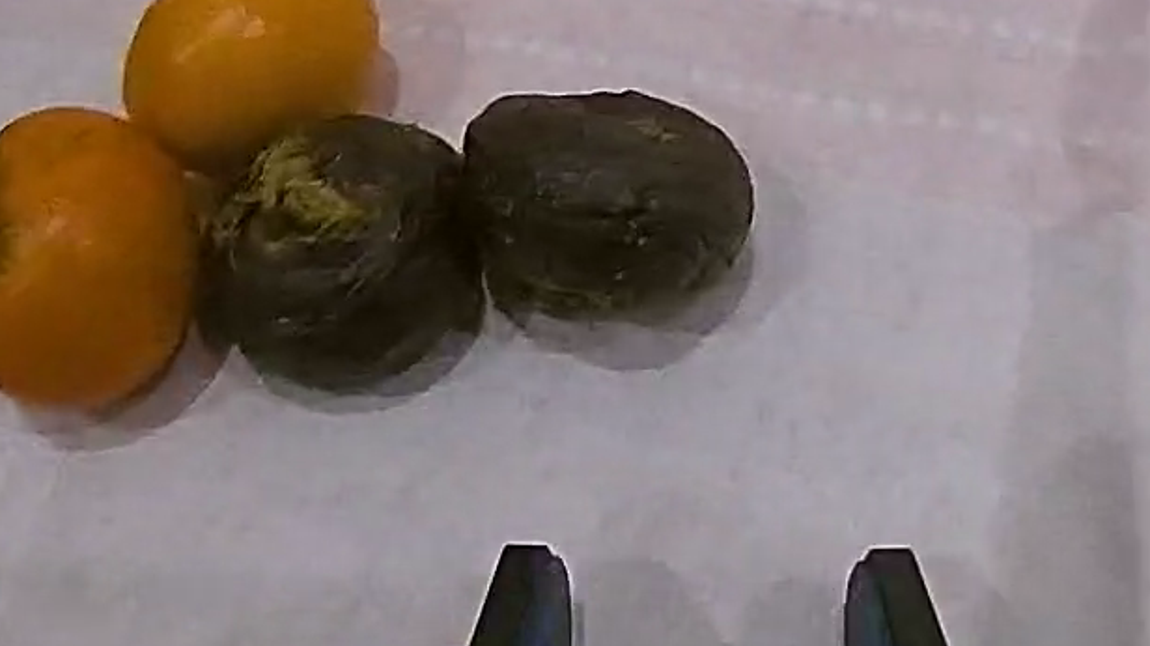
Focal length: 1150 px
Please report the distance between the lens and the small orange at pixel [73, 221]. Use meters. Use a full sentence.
The z-distance from the camera to the small orange at pixel [73, 221] is 0.13 m.

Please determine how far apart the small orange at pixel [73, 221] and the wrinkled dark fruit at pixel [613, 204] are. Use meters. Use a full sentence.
From the small orange at pixel [73, 221] to the wrinkled dark fruit at pixel [613, 204] it is 0.07 m.

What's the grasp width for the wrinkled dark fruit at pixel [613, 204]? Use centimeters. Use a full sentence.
Side to side, the width of the wrinkled dark fruit at pixel [613, 204] is about 4 cm.

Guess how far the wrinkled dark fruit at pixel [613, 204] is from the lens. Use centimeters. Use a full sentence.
The camera is separated from the wrinkled dark fruit at pixel [613, 204] by 13 cm.

